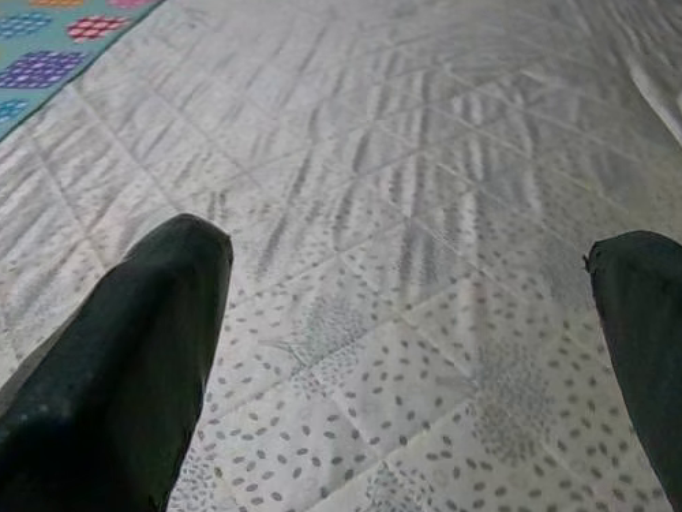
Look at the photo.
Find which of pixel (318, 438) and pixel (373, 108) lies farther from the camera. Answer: Pixel (373, 108)
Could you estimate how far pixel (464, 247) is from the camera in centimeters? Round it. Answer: Roughly 58 cm
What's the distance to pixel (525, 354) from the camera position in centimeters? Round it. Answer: Roughly 48 cm
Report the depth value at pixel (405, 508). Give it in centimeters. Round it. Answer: Roughly 39 cm
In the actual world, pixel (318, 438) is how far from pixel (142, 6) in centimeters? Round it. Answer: Roughly 109 cm
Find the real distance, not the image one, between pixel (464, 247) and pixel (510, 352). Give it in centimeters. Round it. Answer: Roughly 14 cm
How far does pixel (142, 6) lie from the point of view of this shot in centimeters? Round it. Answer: Roughly 119 cm
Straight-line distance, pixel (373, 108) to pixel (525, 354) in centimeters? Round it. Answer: Roughly 45 cm
